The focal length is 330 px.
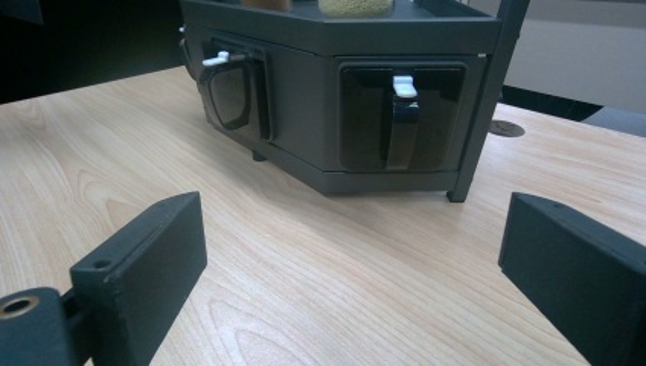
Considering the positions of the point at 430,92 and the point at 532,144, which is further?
the point at 532,144

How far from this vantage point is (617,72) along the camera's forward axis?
1176mm

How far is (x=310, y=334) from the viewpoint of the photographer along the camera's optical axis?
19.7 cm

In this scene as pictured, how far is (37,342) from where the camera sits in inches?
1.87

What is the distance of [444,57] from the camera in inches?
8.90

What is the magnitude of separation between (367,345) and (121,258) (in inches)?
6.45

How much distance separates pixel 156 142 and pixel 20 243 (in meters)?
0.177

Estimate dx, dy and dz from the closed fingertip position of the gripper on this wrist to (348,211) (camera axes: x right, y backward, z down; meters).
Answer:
(0.015, -0.181, 0.016)

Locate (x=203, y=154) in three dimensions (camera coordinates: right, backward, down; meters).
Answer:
(-0.135, -0.379, -0.034)

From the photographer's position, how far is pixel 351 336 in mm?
195

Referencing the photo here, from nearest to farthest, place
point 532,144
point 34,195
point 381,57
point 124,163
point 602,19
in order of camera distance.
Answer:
point 381,57
point 34,195
point 124,163
point 532,144
point 602,19

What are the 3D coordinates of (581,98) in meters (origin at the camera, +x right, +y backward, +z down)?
(1.014, -1.279, -0.334)

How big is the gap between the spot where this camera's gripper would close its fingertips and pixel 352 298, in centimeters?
12.5

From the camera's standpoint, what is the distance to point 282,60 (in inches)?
10.49

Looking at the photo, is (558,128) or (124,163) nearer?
(124,163)

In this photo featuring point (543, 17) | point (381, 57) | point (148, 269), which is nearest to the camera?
point (148, 269)

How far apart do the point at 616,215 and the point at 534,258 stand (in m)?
0.288

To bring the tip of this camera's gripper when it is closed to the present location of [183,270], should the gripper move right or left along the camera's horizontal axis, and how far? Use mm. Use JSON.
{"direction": "left", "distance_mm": 44}

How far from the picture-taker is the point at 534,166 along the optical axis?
35.4cm

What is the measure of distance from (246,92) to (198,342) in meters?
0.210

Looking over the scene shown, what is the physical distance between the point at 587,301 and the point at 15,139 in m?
0.549

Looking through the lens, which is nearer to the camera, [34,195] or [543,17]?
[34,195]

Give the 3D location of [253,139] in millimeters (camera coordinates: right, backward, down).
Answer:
(-71, -351, -47)

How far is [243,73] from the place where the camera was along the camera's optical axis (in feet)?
0.973

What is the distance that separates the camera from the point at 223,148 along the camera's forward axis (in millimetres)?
390

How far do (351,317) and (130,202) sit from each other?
22.8cm

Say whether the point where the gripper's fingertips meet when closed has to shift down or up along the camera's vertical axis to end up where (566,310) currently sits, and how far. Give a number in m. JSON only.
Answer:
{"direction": "down", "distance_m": 0.021}
